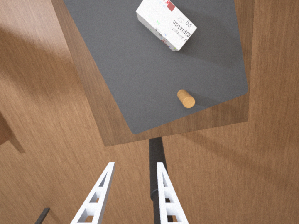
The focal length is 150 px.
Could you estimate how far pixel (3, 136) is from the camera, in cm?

139.3 centimeters.

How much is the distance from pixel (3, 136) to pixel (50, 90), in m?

0.650 meters.

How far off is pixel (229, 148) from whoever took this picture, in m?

1.552 meters.

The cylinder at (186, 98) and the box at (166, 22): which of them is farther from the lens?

The cylinder.

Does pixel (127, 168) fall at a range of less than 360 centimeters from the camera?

Yep.

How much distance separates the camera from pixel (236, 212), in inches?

75.8 inches.

